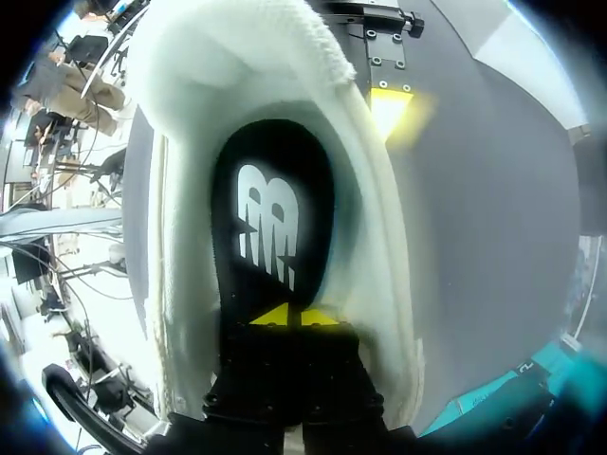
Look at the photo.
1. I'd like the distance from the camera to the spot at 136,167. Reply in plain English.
Estimated at 0.15m.
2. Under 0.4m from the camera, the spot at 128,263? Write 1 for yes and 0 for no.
1
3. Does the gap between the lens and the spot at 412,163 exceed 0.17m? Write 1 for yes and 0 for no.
0
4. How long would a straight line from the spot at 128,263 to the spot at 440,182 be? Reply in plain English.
Roughly 0.30m in a straight line.
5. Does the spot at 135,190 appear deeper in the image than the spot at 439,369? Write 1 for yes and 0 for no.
1
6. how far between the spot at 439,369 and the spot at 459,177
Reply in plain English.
I'd say 0.17m.
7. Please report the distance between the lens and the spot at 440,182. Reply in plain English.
0.11m or so.
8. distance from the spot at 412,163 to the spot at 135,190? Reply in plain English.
Roughly 0.25m.
